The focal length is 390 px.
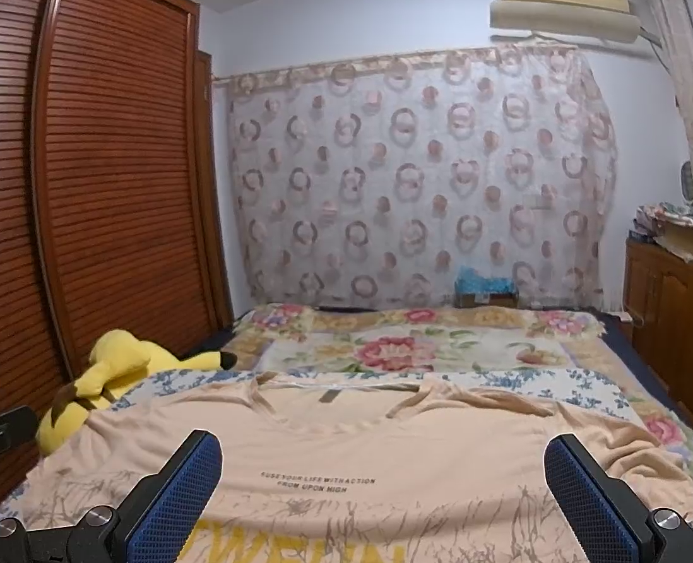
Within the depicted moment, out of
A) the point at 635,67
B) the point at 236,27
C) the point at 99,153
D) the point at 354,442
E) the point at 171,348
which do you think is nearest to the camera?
the point at 354,442

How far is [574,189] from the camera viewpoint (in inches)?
71.84

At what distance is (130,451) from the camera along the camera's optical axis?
1.173ft

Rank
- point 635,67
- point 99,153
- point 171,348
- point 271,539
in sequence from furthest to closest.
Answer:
point 635,67 > point 171,348 > point 99,153 > point 271,539

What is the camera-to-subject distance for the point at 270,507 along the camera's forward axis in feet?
0.924

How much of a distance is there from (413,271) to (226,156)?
1380 mm

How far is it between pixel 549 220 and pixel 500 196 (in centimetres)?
30.1

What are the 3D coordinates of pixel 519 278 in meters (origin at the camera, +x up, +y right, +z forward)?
(0.030, 0.959, 2.021)

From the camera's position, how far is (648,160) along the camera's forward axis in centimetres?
167.8

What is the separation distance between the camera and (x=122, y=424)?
1.356 ft

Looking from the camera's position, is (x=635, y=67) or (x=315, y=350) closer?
(x=315, y=350)

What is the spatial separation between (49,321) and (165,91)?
0.866m

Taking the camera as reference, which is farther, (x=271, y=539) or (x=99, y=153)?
(x=99, y=153)

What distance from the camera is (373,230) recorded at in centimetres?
220.6

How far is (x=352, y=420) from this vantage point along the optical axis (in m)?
0.402

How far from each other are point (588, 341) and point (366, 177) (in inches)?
58.02

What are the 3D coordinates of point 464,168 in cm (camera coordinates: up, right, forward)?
(63.3, 63.3, 200.9)

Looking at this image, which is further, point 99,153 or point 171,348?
point 171,348

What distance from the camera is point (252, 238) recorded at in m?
2.408

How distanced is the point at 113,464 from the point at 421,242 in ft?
6.504

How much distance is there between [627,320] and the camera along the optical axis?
1746 millimetres

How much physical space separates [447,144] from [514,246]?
26.58 inches

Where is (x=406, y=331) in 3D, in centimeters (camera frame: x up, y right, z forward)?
(-18.0, 21.5, 138.9)
